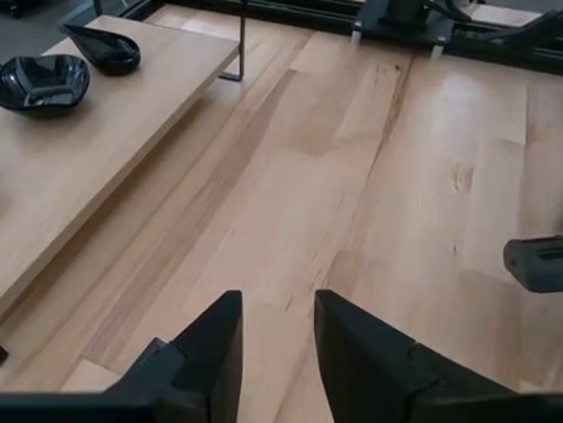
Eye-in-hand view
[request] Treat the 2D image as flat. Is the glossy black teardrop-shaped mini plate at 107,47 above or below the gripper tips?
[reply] above
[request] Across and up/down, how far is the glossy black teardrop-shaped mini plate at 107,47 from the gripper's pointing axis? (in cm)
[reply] 15.1 centimeters to the left, then 9.2 centimeters up
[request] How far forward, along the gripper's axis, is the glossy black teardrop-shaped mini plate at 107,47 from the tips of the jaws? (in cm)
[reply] 37.4 centimeters
